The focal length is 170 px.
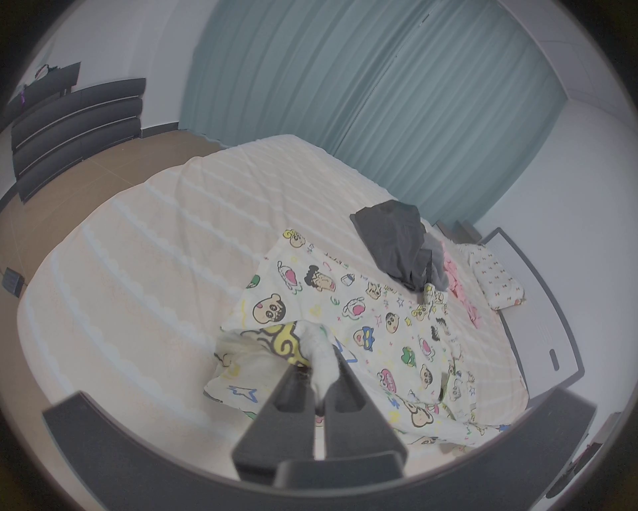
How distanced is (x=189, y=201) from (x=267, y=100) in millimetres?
1493

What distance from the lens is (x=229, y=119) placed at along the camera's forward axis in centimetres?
125.1

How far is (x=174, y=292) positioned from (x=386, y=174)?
165.7cm

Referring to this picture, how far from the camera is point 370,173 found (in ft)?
4.677

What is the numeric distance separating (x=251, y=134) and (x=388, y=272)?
1.682 meters

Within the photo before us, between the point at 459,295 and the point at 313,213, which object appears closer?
the point at 313,213

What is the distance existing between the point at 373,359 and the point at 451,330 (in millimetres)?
343

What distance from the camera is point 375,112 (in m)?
1.080

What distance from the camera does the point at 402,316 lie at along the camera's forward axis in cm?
35.4

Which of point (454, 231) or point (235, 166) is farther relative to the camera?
point (454, 231)

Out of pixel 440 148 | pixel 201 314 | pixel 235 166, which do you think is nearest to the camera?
pixel 201 314

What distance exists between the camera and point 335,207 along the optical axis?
0.550 meters

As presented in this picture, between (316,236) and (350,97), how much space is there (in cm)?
139.3

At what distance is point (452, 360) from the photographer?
323mm

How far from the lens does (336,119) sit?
118.0 centimetres

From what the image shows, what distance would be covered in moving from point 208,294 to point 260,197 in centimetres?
27.2

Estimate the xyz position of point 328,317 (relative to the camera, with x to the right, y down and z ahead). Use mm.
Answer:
(16, 96, 262)

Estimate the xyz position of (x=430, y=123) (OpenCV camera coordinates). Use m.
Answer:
(0.936, -1.095, 1.046)

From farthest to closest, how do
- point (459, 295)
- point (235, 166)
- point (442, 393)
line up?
point (459, 295)
point (235, 166)
point (442, 393)

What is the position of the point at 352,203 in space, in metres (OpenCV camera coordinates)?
(0.131, -0.200, 0.641)

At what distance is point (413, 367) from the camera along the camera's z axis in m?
0.267

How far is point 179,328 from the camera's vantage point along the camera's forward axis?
6.22 inches

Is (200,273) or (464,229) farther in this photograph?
(464,229)
